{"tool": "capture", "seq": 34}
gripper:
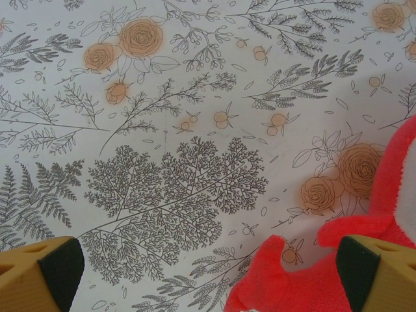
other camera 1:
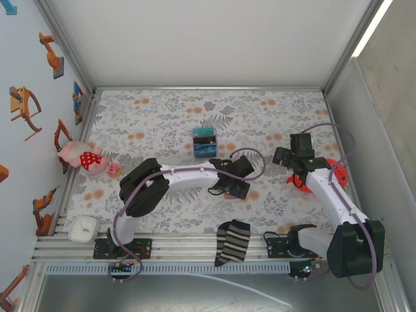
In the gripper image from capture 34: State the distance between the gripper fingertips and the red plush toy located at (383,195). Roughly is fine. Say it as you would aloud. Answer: twelve centimetres
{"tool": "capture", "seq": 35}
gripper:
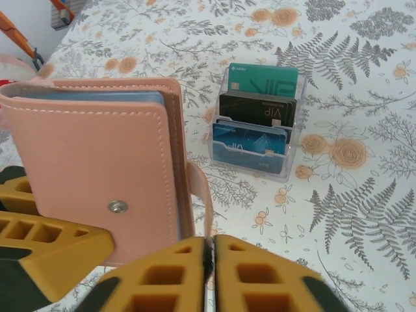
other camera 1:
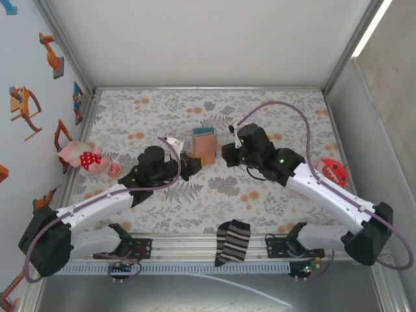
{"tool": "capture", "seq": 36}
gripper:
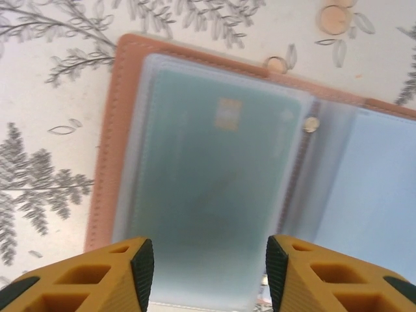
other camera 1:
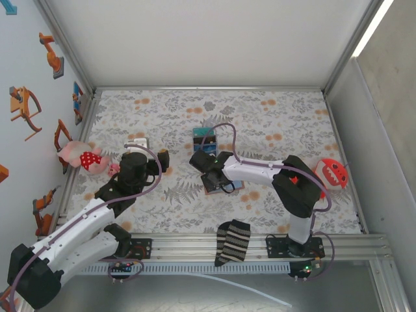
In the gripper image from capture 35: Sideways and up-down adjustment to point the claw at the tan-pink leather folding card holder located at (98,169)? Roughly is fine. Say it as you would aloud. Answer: five centimetres left; two centimetres up
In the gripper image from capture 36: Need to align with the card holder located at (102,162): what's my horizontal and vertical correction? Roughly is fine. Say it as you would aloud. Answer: four centimetres left; two centimetres up
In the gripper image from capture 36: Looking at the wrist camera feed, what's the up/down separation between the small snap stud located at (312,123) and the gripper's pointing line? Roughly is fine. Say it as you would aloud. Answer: four centimetres up
